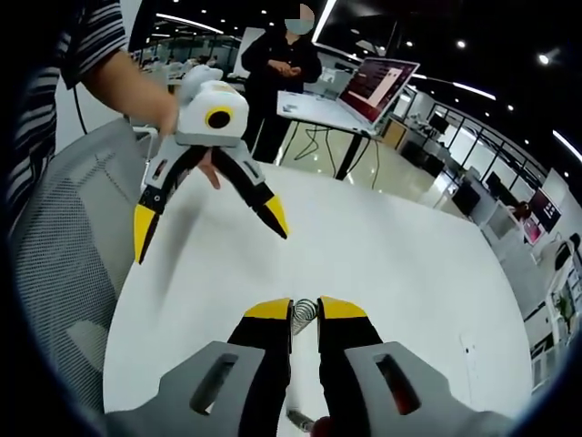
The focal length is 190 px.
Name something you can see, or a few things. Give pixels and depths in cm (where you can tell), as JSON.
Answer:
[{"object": "person", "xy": [282, 78]}, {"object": "laptop", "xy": [373, 92], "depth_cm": 45.7}, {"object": "spring", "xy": [305, 313], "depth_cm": 11.5}]

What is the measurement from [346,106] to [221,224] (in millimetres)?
579

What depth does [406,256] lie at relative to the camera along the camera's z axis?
0.363 meters

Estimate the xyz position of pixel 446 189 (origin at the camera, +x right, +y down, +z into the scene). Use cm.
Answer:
(366.6, -65.7, 370.8)

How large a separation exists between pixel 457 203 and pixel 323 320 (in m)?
4.862

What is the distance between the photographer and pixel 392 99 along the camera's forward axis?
0.383m

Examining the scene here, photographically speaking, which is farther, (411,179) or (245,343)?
(411,179)

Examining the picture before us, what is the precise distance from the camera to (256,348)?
6.0 centimetres

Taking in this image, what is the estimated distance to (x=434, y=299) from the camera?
0.289 meters

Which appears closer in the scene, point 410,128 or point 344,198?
point 344,198

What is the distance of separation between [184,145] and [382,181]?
2868 mm

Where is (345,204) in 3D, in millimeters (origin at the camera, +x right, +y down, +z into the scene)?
(108, -28, 439)

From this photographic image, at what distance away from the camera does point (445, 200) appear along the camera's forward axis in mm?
3162

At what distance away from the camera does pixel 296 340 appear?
195 mm

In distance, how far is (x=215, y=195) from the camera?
1.131 feet

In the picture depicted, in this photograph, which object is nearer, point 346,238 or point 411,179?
point 346,238

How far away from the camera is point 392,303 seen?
0.874 feet

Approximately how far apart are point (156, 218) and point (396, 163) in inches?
167.24
